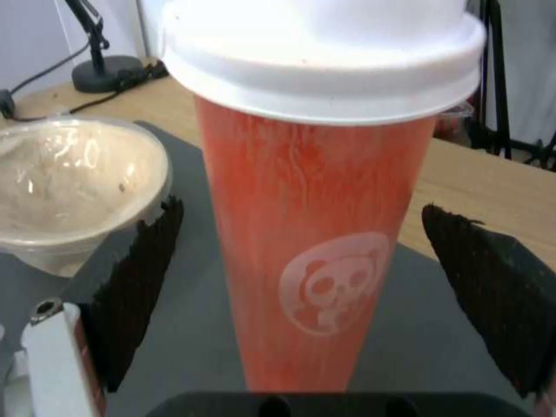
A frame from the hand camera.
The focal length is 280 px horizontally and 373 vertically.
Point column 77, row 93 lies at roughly 58.4 centimeters from the camera.
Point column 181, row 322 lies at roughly 22.8 centimeters from the camera.
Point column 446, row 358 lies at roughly 20.3 centimeters from the camera.
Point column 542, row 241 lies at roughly 27.7 centimeters from the camera.
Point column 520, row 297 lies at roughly 7.7 centimeters from the camera.
